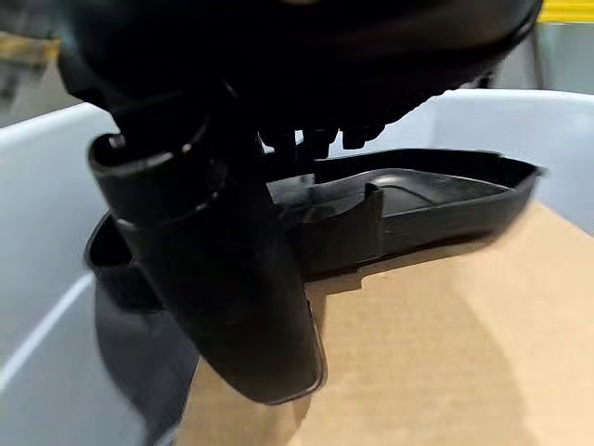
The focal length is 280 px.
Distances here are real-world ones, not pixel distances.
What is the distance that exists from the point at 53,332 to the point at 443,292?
204 mm

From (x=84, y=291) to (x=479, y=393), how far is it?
21.0 cm

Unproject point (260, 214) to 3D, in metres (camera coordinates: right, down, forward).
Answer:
(-0.008, -0.004, 0.059)

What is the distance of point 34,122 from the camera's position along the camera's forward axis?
0.541ft

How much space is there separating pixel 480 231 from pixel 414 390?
0.092 metres

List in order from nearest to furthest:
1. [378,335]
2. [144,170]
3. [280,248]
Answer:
[144,170] → [280,248] → [378,335]

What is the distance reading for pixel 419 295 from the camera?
0.112 m

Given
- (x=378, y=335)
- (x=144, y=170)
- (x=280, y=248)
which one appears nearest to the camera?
(x=144, y=170)

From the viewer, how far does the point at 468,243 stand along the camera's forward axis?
0.131 meters

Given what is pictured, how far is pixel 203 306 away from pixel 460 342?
0.278ft

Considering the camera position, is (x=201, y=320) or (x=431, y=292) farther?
(x=431, y=292)

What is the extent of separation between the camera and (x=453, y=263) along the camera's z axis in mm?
123

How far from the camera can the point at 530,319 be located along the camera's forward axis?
0.096 meters

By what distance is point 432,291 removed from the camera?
113 millimetres

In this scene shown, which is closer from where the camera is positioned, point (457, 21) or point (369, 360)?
point (457, 21)

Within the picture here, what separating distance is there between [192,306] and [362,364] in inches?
2.19

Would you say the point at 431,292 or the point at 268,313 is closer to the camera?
the point at 268,313

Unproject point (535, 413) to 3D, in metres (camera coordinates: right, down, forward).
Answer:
(0.064, 0.049, 0.074)

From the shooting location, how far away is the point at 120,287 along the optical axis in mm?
131

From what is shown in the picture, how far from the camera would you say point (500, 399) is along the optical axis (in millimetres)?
77

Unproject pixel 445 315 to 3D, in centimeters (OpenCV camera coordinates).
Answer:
(5.5, 3.1, 10.4)

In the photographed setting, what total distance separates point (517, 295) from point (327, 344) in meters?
0.074

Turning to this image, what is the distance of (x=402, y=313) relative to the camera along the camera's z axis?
10.4 cm
